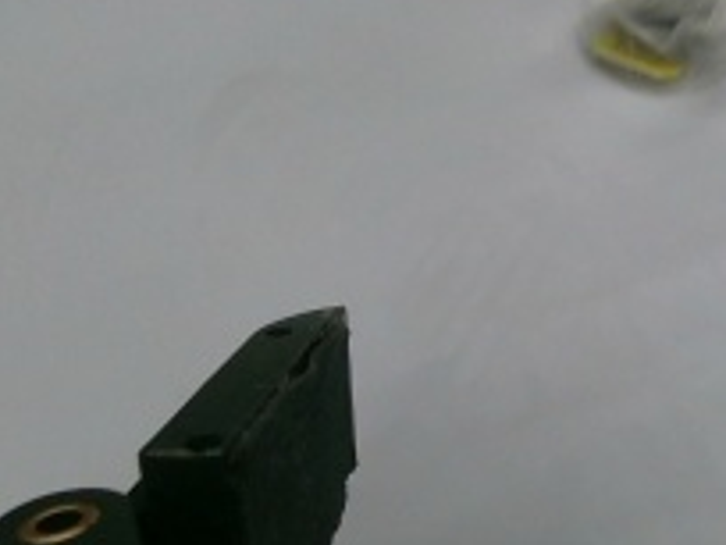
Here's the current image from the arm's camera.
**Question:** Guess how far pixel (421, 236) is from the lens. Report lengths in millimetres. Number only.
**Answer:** 189

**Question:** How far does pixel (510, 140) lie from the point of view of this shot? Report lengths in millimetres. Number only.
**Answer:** 207

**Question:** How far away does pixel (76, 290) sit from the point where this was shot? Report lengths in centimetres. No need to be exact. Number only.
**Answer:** 19

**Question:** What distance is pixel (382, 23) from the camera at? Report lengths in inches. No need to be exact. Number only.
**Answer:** 10

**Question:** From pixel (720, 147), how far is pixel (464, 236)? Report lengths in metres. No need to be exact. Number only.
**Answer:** 0.08

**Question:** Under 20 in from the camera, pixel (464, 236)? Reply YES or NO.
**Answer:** YES

